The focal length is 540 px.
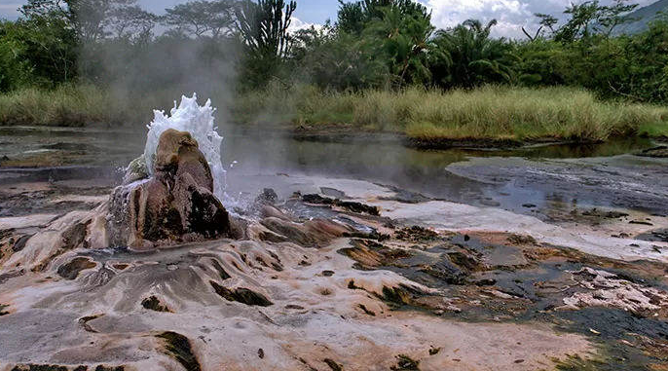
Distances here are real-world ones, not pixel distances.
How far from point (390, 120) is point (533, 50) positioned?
15.6 metres

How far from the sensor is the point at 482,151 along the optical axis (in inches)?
539

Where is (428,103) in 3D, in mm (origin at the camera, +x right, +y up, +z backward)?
(2899, 2499, -16604)

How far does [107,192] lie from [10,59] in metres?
22.2

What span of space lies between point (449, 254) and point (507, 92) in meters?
15.8

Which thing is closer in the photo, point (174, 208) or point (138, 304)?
point (138, 304)

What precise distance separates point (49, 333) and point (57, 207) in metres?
3.65

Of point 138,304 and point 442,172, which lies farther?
point 442,172

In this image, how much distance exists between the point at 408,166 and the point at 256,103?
1129 cm

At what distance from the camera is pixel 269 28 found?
78.2 ft

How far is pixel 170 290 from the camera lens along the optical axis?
333cm

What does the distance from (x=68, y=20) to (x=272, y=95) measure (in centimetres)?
1234

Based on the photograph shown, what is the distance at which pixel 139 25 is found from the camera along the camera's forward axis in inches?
789

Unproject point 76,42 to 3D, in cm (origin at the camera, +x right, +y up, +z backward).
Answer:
(-1188, 660, -2487)

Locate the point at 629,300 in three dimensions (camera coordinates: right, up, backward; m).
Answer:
(2.06, -0.80, -3.80)

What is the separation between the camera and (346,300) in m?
3.54

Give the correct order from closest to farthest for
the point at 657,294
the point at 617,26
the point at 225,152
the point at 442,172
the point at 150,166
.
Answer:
1. the point at 657,294
2. the point at 150,166
3. the point at 442,172
4. the point at 225,152
5. the point at 617,26

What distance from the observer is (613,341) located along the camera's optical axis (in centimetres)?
311

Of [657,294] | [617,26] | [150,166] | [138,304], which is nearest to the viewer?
[138,304]

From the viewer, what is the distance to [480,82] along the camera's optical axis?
24.7 metres

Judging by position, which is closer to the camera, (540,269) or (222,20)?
(540,269)

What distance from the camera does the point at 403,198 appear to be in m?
7.43

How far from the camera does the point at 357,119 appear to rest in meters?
18.5
